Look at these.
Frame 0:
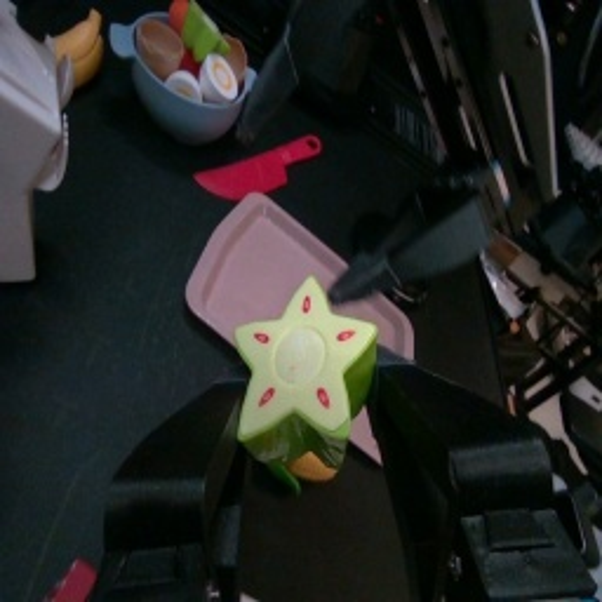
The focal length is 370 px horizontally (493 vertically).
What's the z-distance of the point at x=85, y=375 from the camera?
About 26.6cm
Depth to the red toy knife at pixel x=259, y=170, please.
About 43.0cm
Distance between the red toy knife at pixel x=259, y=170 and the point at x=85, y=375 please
About 25.1cm
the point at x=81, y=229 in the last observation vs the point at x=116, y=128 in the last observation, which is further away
The point at x=116, y=128 in the last observation
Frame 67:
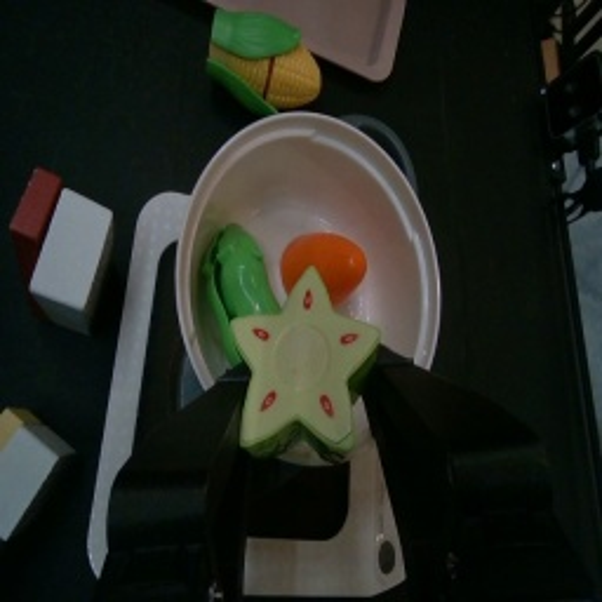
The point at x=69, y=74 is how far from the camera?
About 25.4cm
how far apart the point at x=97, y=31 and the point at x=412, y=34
About 26.3cm
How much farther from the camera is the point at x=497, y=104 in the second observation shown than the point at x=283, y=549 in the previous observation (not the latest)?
7.5cm
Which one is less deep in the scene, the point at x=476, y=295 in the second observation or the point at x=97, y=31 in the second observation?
The point at x=97, y=31 in the second observation
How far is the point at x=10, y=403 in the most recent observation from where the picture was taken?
About 21.6cm
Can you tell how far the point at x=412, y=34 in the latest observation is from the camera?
About 33.7cm
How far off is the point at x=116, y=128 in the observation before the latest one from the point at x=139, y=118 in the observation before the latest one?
About 2.7cm
